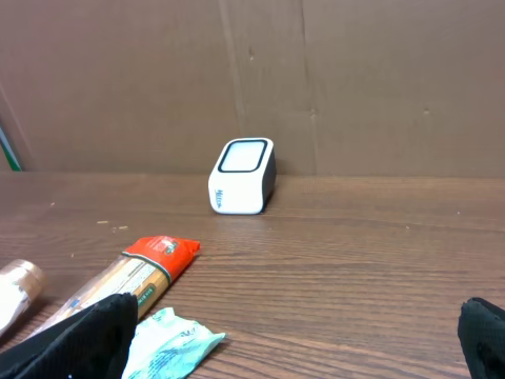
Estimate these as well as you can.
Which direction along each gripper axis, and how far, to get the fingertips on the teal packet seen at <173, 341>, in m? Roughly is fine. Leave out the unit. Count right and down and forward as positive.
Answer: (-0.11, 0.17, 0.14)
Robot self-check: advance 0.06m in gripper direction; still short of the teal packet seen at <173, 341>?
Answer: yep
